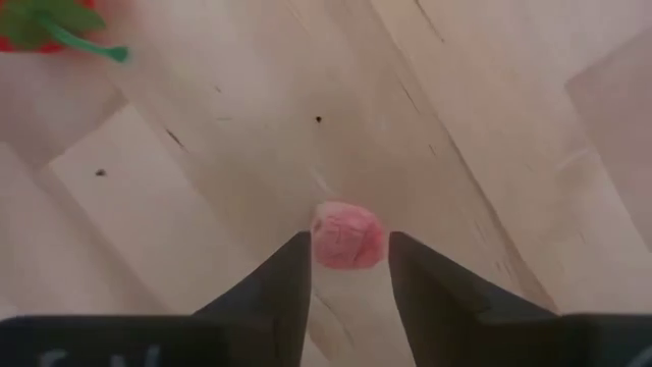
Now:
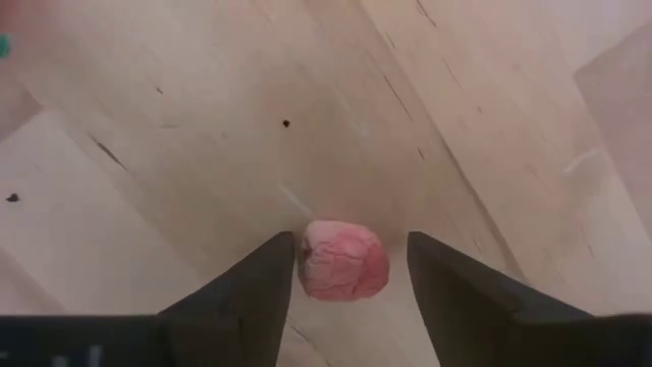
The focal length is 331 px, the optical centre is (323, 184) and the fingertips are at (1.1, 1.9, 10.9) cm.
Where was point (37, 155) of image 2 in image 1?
[121, 140]
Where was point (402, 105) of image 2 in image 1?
[416, 108]
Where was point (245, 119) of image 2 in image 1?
[285, 115]
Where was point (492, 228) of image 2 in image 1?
[492, 215]
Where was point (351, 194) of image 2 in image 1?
[369, 180]
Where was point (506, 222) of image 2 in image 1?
[505, 210]
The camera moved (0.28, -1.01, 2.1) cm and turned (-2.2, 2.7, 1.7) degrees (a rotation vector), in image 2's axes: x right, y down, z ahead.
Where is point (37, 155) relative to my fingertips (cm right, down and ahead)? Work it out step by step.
Same point in image 1: (121, 140)
Lens distortion: small
With the camera's turn undone = (121, 140) rotated by (2.2, -2.7, -1.7) degrees = (96, 132)
Shift in x = 96 - 37 = 59 px
Pixels from centre = 96 - 323 = -227 px
Depth = (focal length × move right - pixels from centre × move ahead) / shift = (331 × 0.28 - (-227) × 2.1) / 59 = (92.68 - (-476.7)) / 59 = 569.38 / 59 = 9.7 cm
Right of the camera ≈ -8.5 cm
Down from the camera ≈ -0.9 cm
From the fingertips = (right, down, depth) - fingertips = (-8.5, -0.9, 9.7) - (1.1, 1.9, 10.9) = (-9.6, -2.8, -1.2) cm
Between the fingers? no
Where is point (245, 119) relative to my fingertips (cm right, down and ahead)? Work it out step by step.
Same point in image 1: (285, 115)
Lens distortion: small
With the camera's turn undone = (285, 115) rotated by (2.2, -2.7, -1.7) degrees = (266, 103)
Shift in x = 266 - 245 = 21 px
Pixels from centre = 266 - 323 = -57 px
Depth = (focal length × move right - pixels from centre × move ahead) / shift = (331 × 0.28 - (-57) × 2.1) / 21 = (92.68 - (-119.7)) / 21 = 212.38 / 21 = 10.1 cm
Right of the camera = (x - centre x) × depth / focal length = (245 - 323) × 10.1 / 331 = -2.4 cm
Down from the camera = (y - centre y) × depth / focal length = (119 - 184) × 10.1 / 331 = -2.0 cm
From the fingertips = (right, down, depth) - fingertips = (-2.4, -2.0, 10.1) - (1.1, 1.9, 10.9) = (-3.5, -3.9, -0.8) cm
Between the fingers? no
